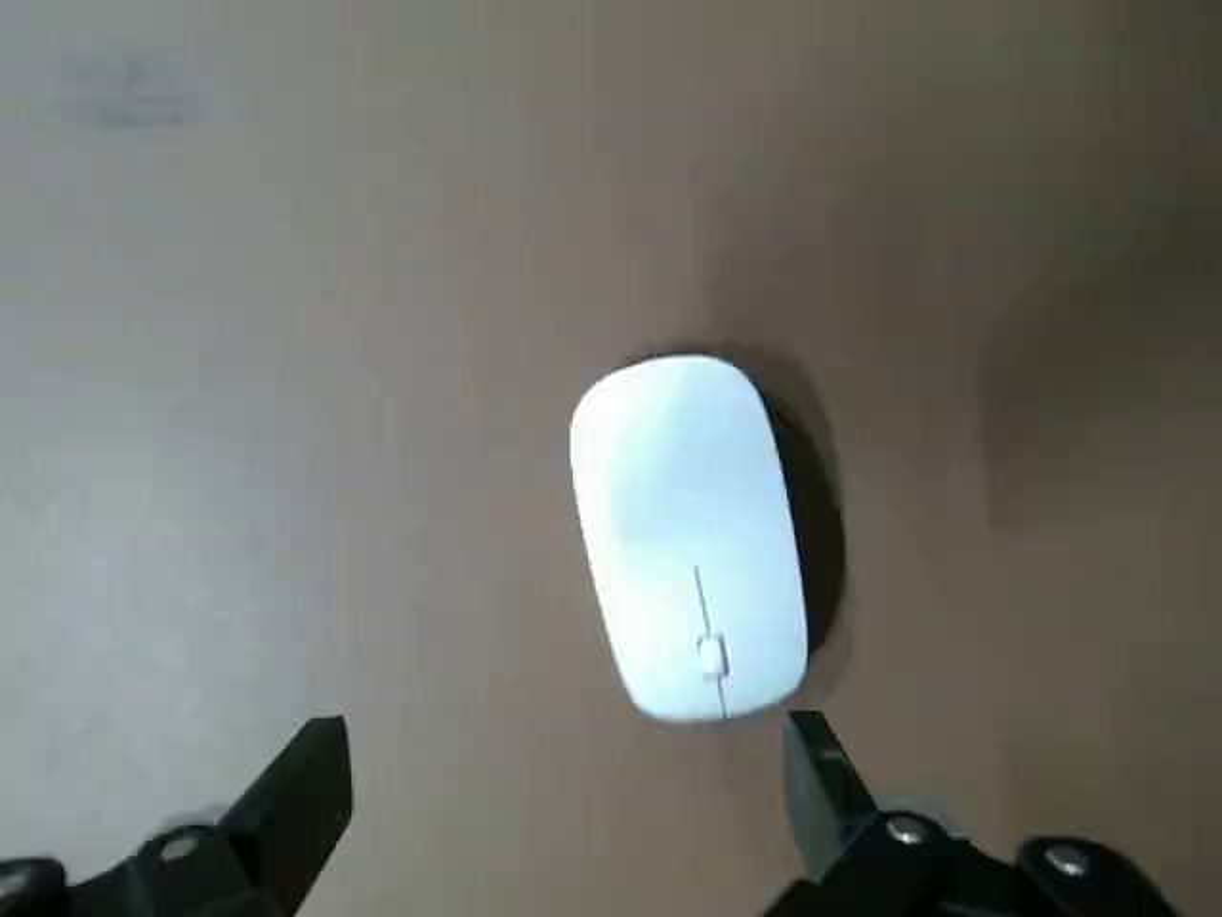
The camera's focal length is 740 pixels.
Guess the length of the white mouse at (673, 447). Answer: Roughly 111 millimetres at its longest.
